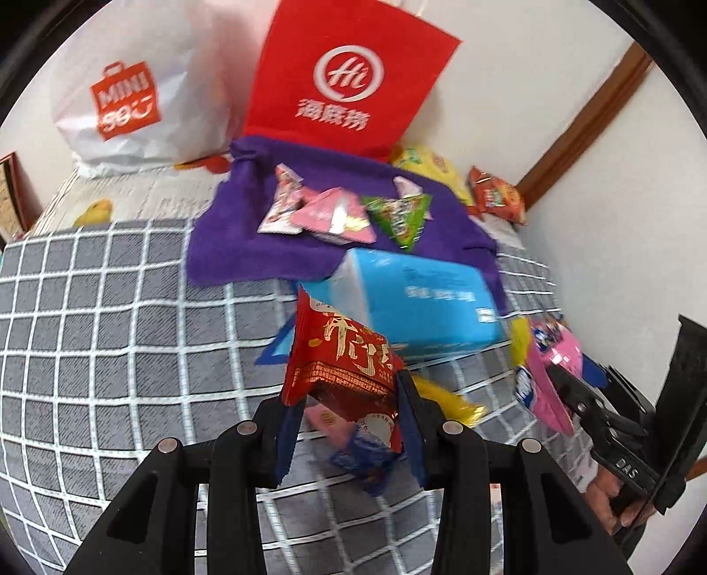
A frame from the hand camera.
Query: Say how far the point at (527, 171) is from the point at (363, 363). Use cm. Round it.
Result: 77
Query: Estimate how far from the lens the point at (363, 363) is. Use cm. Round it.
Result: 10
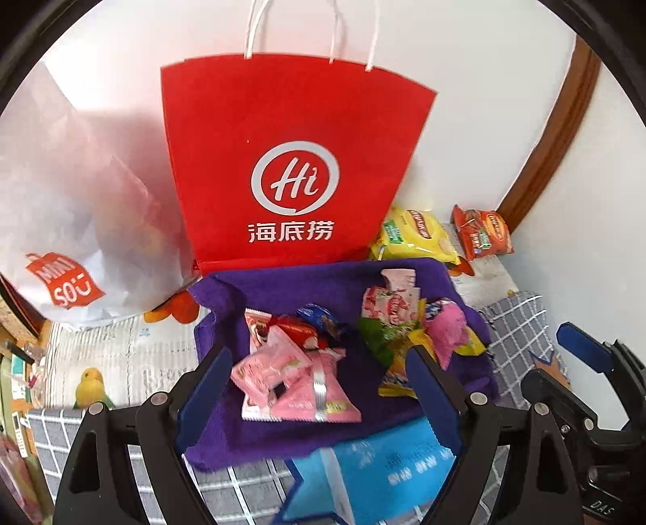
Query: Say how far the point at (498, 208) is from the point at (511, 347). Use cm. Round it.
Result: 39
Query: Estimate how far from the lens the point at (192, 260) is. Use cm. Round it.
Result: 31
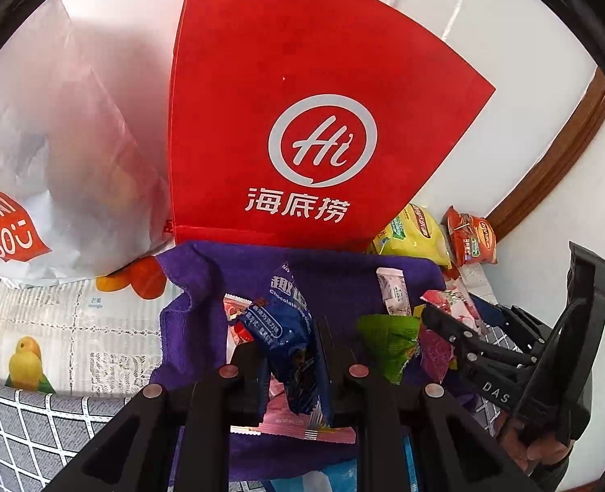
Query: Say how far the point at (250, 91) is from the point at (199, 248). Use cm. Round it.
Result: 15
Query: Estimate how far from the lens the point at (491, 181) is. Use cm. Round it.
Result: 41
